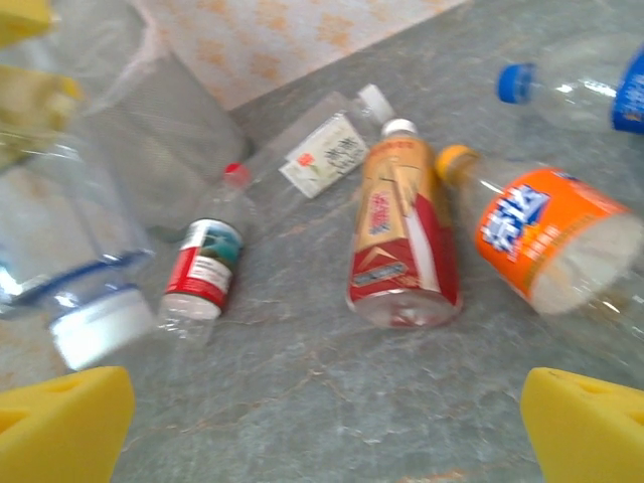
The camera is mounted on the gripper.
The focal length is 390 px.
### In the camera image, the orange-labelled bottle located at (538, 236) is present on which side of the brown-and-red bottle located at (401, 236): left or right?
Right.

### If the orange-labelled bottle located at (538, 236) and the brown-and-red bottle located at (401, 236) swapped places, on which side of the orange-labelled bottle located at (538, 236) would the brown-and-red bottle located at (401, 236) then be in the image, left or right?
Right.

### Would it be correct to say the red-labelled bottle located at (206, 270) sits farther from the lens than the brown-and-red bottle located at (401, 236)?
Yes.

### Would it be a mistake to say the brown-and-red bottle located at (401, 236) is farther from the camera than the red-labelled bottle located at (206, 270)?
Yes.

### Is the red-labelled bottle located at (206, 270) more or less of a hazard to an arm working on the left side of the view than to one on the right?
More.

